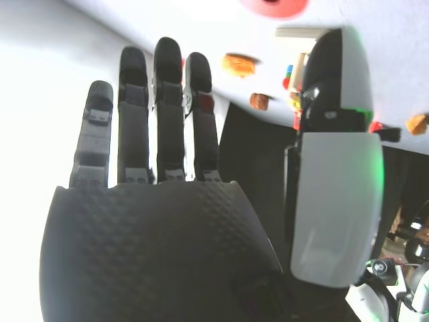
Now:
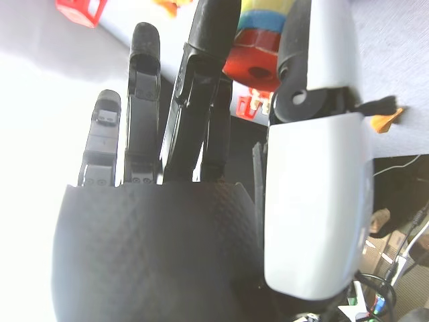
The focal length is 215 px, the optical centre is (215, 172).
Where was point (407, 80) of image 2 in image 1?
[415, 96]
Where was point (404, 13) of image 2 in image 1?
[384, 65]
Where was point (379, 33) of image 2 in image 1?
[376, 74]
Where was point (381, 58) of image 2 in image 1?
[386, 86]
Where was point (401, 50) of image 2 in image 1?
[396, 81]
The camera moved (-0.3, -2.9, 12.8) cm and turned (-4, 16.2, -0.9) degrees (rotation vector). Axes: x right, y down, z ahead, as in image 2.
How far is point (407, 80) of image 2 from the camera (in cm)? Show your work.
Same point in image 1: (415, 96)
Lens distortion: too large to triangulate
Depth ~ 19.6 cm
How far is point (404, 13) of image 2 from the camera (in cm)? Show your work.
Same point in image 1: (384, 65)
Lens distortion: too large to triangulate
Depth ~ 12.5 cm
